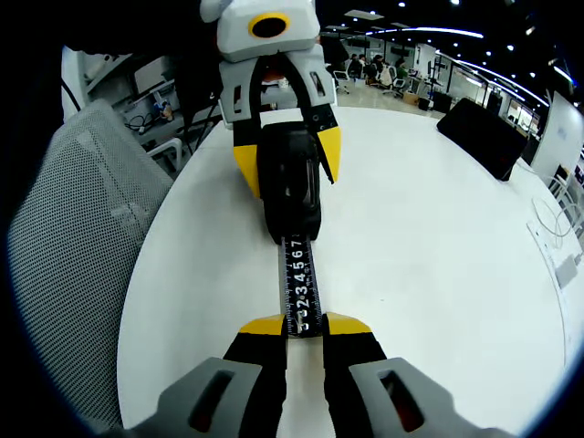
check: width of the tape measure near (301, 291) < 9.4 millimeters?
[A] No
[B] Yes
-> [A] No
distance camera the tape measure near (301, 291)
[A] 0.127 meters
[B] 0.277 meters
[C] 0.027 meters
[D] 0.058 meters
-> [A] 0.127 meters
